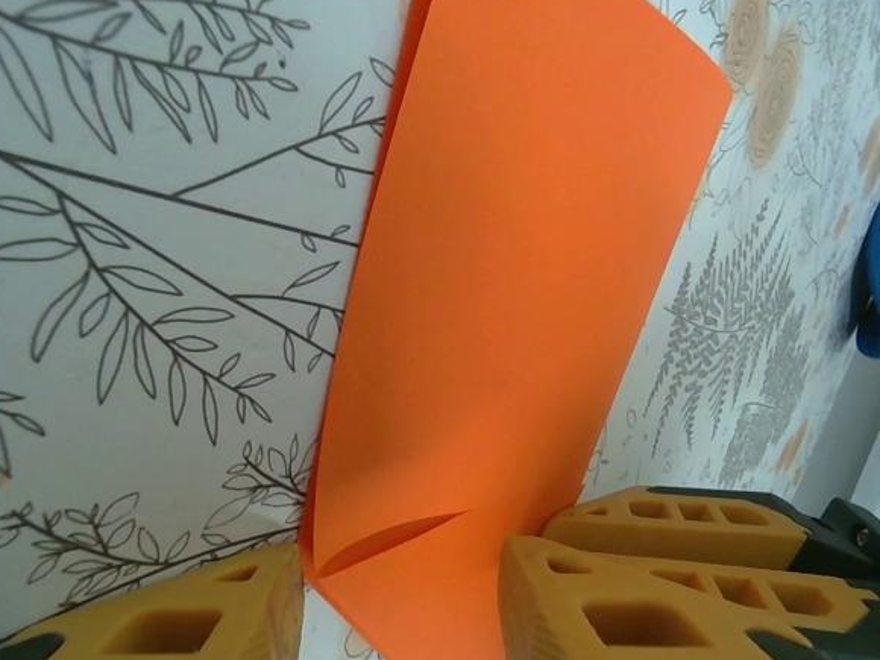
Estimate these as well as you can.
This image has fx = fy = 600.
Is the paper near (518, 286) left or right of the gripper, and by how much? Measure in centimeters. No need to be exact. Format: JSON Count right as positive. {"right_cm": 2}
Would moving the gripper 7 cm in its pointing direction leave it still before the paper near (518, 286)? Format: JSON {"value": false}
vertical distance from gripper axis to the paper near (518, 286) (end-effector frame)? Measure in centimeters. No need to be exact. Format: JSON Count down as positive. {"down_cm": -3}
